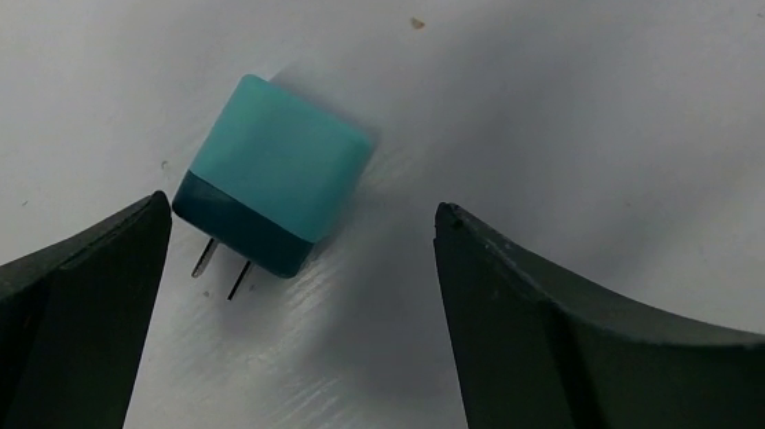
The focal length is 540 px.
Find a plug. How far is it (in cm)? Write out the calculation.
Pixel: (271, 179)
Opposite edges: (196, 157), (329, 234)
Size in the image = sqrt((329 - 196)^2 + (234 - 157)^2) = 154 px
True size: about 4.3 cm
Depth = focal length * true size / size in the image = 540 * 4.3 / 154 = 15.1 cm
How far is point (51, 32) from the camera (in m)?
0.19
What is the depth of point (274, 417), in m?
0.17
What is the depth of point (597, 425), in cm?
6.3
